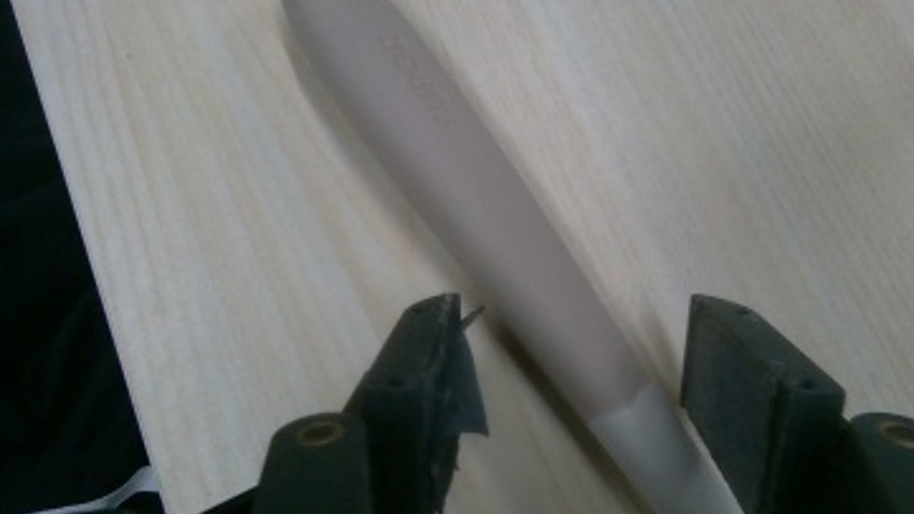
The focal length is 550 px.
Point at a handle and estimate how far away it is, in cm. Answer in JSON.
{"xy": [494, 224], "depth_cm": 11.0}
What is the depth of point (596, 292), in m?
0.109
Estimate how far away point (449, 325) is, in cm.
8.6
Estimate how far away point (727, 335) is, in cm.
8.1
